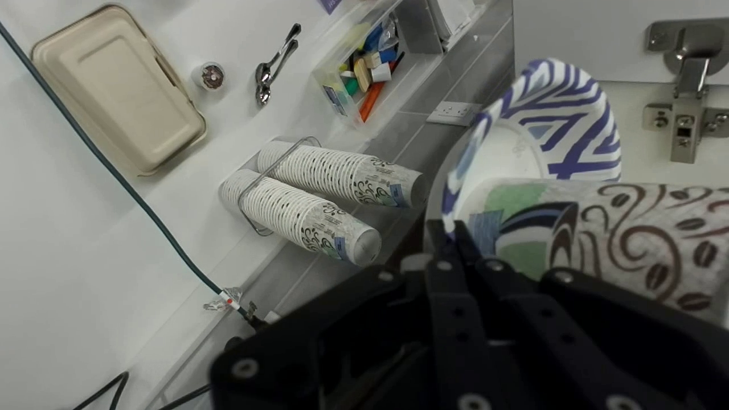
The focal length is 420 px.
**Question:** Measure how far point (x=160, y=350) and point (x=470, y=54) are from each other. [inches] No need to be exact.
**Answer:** 38 in.

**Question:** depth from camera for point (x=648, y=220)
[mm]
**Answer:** 134 mm.

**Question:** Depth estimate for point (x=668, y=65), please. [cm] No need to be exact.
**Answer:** 29 cm.

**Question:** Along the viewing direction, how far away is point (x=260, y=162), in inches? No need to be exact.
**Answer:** 34 in.

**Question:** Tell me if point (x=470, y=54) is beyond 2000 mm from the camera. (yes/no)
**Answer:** No.

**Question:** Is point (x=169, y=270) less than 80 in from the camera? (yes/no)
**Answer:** Yes.

